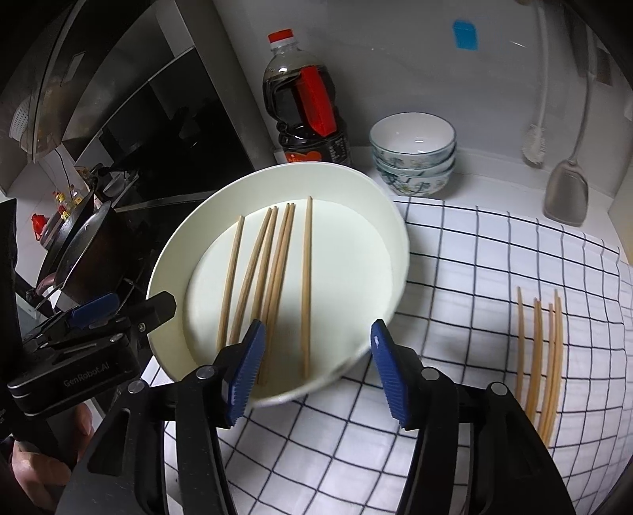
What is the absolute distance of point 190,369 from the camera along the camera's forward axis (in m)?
0.22

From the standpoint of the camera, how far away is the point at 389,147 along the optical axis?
0.27m

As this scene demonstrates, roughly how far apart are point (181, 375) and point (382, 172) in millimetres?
333

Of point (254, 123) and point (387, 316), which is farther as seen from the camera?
point (254, 123)

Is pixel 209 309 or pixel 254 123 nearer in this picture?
pixel 209 309

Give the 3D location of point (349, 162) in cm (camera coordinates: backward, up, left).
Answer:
(-34.3, 16.4, -4.8)

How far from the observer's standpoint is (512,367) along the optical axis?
172 millimetres

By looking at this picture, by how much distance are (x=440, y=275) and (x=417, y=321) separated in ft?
0.21

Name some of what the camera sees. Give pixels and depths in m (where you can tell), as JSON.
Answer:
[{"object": "spatula", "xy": [565, 194]}, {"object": "chopsticks", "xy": [276, 273], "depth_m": 0.273}, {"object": "soy sauce bottle", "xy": [304, 106], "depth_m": 0.263}, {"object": "cloth", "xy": [455, 277], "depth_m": 0.245}, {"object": "brush", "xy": [533, 146]}]

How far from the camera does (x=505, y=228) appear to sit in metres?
0.24

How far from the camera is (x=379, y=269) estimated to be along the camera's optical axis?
24.9 centimetres

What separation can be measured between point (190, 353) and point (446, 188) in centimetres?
42.2

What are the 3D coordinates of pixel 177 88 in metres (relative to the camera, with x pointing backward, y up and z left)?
(-0.268, 0.300, 0.233)

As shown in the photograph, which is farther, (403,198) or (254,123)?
(254,123)

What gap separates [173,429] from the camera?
0.21 m

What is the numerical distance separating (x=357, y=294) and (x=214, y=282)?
0.601 feet

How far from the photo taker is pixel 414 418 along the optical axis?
62 mm

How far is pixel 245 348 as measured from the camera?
97 mm
